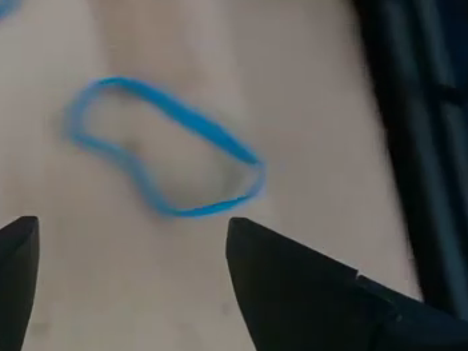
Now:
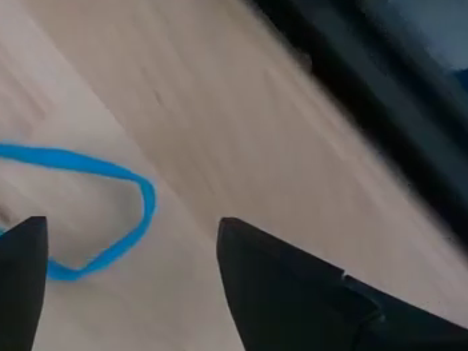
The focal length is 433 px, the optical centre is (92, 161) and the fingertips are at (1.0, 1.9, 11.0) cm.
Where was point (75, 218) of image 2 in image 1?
[186, 170]
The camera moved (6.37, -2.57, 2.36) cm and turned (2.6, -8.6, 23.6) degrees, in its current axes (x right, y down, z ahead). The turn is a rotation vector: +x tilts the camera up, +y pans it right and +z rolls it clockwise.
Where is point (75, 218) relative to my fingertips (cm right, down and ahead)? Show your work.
Match in image 1: (186, 170)
Lens distortion: small
With the camera's turn undone = (186, 170) rotated by (-2.6, 8.6, -23.6) degrees = (255, 136)
Parallax in x = 255 − 75 = 180 px
Pixels from centre = 255 − 92 = 163 px
Depth = (focal length × move right − pixels from centre × move ahead) ÷ parallax = (433 × 6.37 − 163 × 2.36) ÷ 180 = (2758.21 − 384.68) ÷ 180 = 2373.53 ÷ 180 = 13.2 cm
Right of the camera = (x − centre x) × depth ÷ focal length = (75 − 92) × 13.2 ÷ 433 = -0.5 cm
Down from the camera = (y − centre y) × depth ÷ focal length = (218 − 161) × 13.2 ÷ 433 = 1.7 cm
Offset = (right, down, depth) − fingertips = (-0.5, 1.7, 13.2) − (1.0, 1.9, 11.0) = (-1.5, -0.2, 2.2) cm
Between the fingers? no
